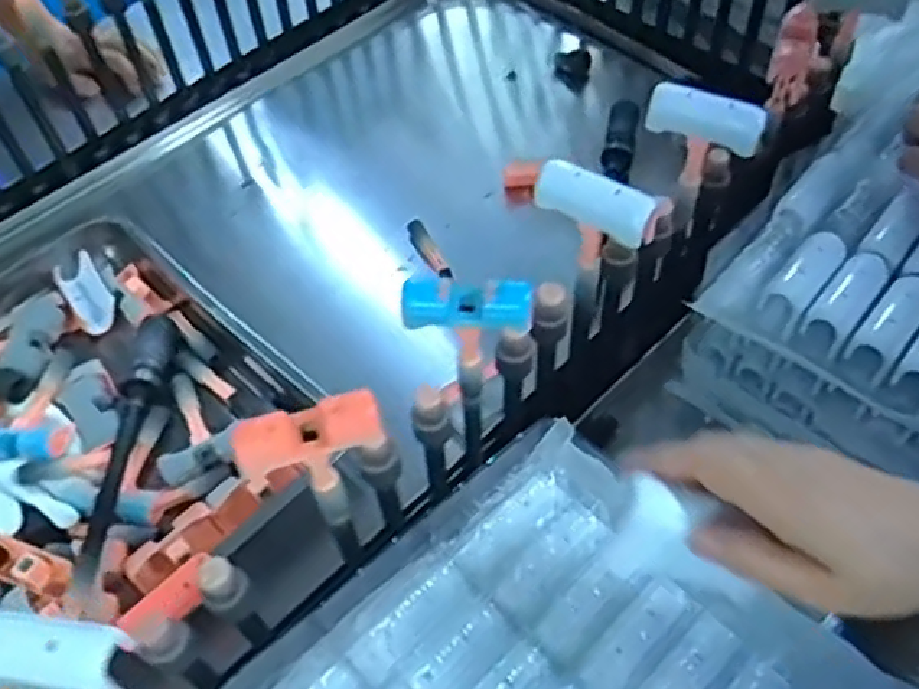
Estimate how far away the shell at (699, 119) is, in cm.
56.5
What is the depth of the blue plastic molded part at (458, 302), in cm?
47.5
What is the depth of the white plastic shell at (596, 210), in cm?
52.0
